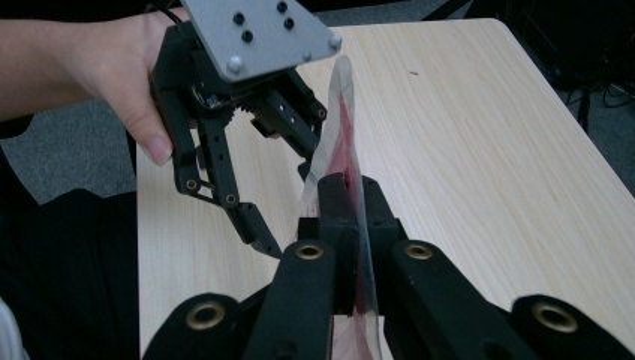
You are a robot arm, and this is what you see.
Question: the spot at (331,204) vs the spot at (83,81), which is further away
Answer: The spot at (83,81)

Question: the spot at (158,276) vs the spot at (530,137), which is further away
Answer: The spot at (530,137)

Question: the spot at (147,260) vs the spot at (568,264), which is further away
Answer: The spot at (568,264)

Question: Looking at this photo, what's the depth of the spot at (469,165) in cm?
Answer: Approx. 41.2 centimeters

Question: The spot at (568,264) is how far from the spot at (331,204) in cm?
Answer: Approx. 40.6 centimeters

